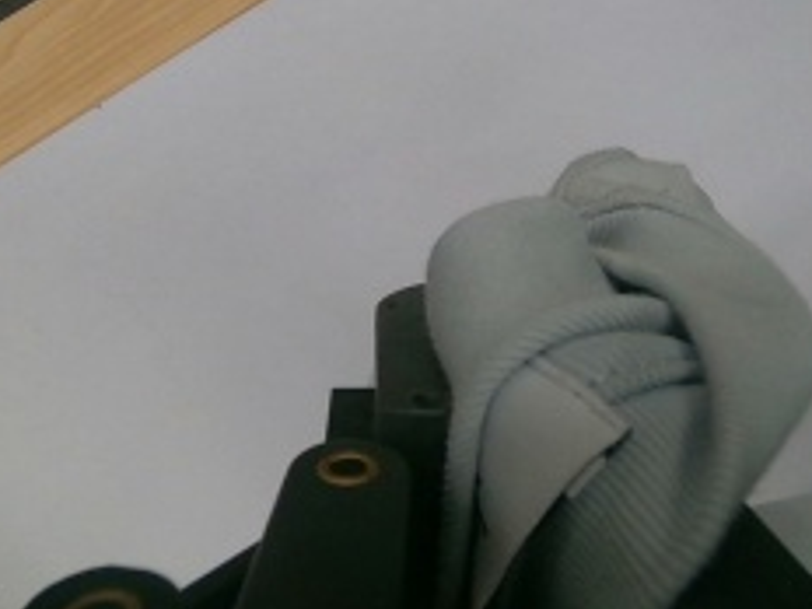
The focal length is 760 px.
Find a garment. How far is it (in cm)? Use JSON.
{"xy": [624, 330], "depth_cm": 7.6}
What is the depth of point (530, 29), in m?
0.411
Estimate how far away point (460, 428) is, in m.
0.078
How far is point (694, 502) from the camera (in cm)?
6.4
